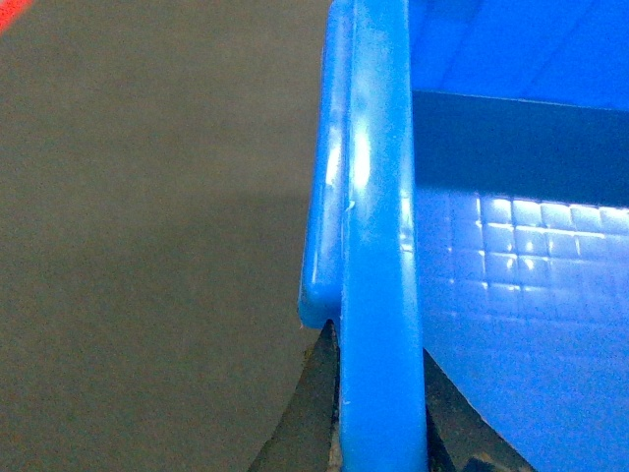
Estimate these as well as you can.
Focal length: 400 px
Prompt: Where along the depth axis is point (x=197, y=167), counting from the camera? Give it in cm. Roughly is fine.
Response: 41 centimeters.

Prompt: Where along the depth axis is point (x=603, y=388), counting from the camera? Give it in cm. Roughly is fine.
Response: 23 centimeters.

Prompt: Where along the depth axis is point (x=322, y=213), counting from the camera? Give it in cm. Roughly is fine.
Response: 9 centimeters.

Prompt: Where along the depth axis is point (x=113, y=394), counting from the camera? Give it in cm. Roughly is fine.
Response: 28 centimeters.

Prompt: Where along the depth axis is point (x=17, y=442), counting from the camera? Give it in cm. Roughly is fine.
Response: 26 centimeters.

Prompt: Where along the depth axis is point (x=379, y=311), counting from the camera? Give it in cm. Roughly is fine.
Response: 7 centimeters.

